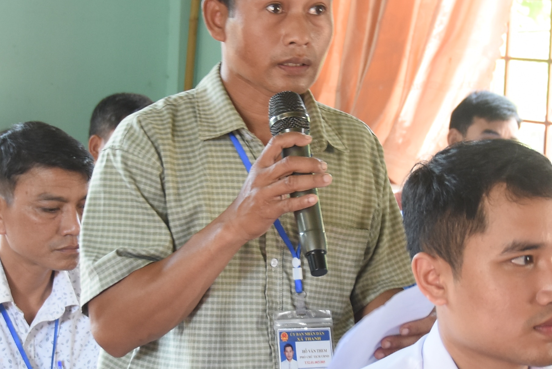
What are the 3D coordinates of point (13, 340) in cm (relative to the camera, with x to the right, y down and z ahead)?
(-56, 33, 222)

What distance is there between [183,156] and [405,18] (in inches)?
109

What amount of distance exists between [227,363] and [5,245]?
2.85 feet

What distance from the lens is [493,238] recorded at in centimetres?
140

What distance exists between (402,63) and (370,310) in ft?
8.75

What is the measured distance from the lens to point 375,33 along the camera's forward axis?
172 inches

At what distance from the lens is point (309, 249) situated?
5.14 ft

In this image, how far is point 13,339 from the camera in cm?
222

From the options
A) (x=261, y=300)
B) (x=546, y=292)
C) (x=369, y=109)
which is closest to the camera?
(x=546, y=292)

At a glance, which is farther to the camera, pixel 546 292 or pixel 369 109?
pixel 369 109

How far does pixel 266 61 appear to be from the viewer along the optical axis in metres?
1.70

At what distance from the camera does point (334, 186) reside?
1.77 meters

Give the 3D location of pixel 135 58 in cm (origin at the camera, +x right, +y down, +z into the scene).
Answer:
(-68, -61, 514)

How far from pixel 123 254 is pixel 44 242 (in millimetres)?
706

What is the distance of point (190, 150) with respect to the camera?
1.69 metres

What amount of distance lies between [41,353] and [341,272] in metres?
0.82

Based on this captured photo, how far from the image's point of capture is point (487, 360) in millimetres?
1436

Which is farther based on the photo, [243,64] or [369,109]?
[369,109]

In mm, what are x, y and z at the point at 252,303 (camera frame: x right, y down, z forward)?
(-38, 188, 1657)

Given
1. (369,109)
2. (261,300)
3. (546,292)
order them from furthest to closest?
1. (369,109)
2. (261,300)
3. (546,292)

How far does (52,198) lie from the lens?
2.28m

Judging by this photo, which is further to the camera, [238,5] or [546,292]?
[238,5]

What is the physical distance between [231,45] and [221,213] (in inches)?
13.0
